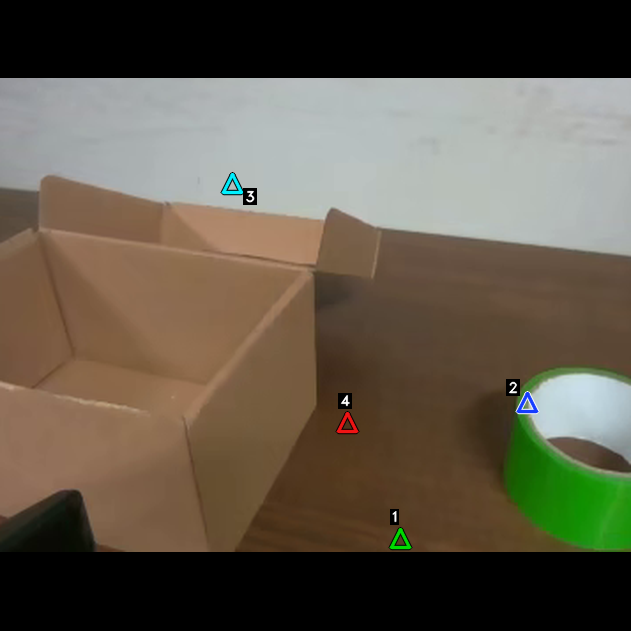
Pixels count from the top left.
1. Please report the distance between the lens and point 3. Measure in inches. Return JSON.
{"answer_in": 26.4}
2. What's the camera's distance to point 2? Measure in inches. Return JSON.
{"answer_in": 12.1}
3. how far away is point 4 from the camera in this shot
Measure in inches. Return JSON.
{"answer_in": 14.5}
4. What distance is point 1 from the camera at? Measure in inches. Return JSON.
{"answer_in": 11.5}
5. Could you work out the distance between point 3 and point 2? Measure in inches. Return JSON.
{"answer_in": 18.3}
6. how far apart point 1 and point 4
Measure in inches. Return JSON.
{"answer_in": 3.6}
